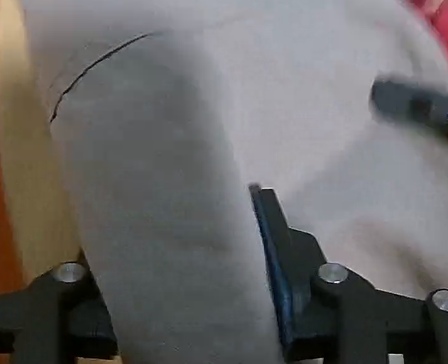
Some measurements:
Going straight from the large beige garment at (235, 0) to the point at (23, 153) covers 13 cm.
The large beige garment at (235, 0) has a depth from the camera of 13 cm.
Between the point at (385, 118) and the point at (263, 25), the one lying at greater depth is the point at (385, 118).
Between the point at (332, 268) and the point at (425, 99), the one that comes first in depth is the point at (332, 268).
